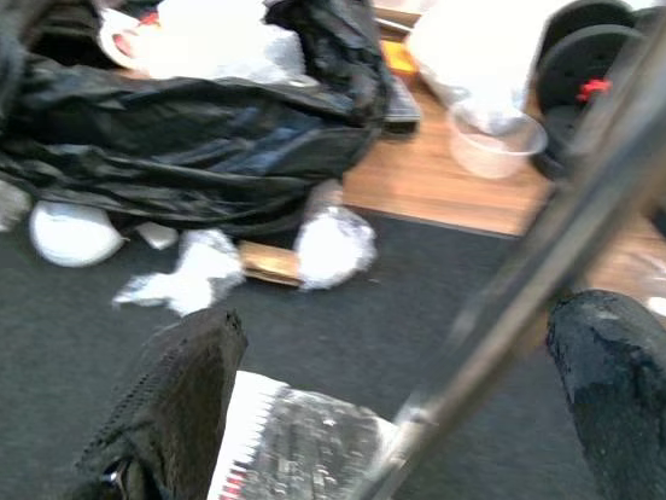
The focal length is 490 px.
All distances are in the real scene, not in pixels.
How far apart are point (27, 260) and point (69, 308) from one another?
0.306ft

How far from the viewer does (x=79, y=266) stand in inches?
23.34

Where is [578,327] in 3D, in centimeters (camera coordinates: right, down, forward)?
(4.3, 1.4, 8.6)

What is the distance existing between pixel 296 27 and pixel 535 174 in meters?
0.492

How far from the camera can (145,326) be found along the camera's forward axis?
551 millimetres

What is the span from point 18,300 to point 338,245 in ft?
1.192

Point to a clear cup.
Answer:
(492, 140)

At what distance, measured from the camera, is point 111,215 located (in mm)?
590

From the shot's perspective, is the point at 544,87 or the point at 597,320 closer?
the point at 597,320

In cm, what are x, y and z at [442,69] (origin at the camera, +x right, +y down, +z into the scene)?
(21.2, -35.0, 94.2)

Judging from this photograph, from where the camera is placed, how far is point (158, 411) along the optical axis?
0.069 meters

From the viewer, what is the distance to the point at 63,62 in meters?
0.610

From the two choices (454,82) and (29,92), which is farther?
(454,82)

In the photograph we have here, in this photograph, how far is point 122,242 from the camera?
0.620m

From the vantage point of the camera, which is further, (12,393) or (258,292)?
(258,292)

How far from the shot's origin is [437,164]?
0.841 m

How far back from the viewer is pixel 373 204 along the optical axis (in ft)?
2.435

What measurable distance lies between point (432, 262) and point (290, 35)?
34.1cm
